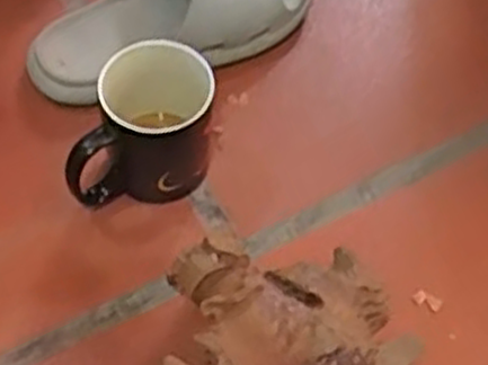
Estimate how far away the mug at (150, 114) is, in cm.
63.6
